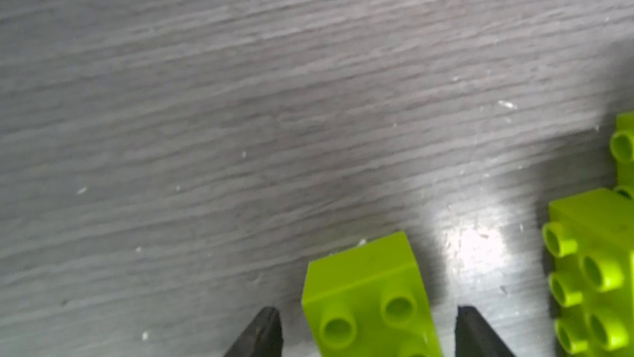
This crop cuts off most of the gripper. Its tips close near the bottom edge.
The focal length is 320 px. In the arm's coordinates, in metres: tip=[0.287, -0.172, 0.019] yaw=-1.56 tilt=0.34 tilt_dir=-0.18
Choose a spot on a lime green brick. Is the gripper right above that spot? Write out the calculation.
Lime green brick: at (383, 347)
Going straight down, the gripper lands at: (361, 330)
Offset right in the picture ≈ 0.005 m
Offset up in the picture ≈ 0.004 m
Picture right, in the arm's axes = (cos(yaw), sin(yaw)) = (cos(-1.56), sin(-1.56)) = (0.011, -1.000)
Picture up, in the arm's axes = (-sin(yaw), cos(yaw)) = (1.000, 0.011)
Move = offset right × picture right + offset up × picture up = 0.005 × (0.011, -1.000) + 0.004 × (1.000, 0.011) = (0.004, -0.005) m
New position = tip + move = (0.287, -0.172) + (0.004, -0.005) = (0.291, -0.177) m
Length of the move = √(0.004² + (-0.005)²) = 0.006 m
Lined up (within 0.02 m)? 0.006 < 0.02, so yes
